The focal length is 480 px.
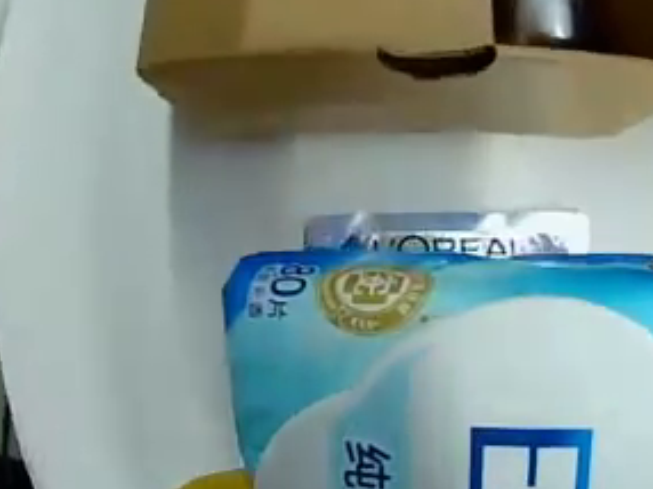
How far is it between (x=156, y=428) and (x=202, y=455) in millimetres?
26

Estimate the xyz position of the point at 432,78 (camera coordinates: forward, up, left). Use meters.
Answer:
(0.118, 0.043, -0.026)

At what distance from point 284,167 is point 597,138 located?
137mm

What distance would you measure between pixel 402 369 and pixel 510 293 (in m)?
0.02

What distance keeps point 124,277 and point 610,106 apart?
0.21 metres

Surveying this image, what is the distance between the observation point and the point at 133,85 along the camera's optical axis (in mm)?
209

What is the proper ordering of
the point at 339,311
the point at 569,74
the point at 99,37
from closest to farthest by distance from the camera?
the point at 339,311 → the point at 569,74 → the point at 99,37

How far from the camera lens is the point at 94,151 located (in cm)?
21.2

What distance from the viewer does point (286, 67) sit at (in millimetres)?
115

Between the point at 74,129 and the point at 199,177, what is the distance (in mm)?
79

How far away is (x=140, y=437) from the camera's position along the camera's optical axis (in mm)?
213

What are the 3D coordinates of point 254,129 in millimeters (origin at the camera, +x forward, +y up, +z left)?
(194, 47, 31)

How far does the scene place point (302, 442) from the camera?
7.3 cm

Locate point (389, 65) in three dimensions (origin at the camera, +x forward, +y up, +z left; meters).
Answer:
(0.112, 0.044, -0.014)

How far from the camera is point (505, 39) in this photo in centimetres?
18.5

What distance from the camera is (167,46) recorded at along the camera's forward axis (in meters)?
0.12

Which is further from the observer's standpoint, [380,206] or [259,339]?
[380,206]

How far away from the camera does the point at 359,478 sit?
6.7 cm

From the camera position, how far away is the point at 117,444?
0.705 ft

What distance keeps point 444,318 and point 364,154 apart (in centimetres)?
13.8

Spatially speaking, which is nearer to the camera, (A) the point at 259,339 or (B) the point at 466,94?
(A) the point at 259,339

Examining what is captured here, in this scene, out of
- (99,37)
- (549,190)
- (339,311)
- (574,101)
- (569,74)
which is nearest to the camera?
(339,311)

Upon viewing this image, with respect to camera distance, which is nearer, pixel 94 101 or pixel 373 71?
pixel 373 71
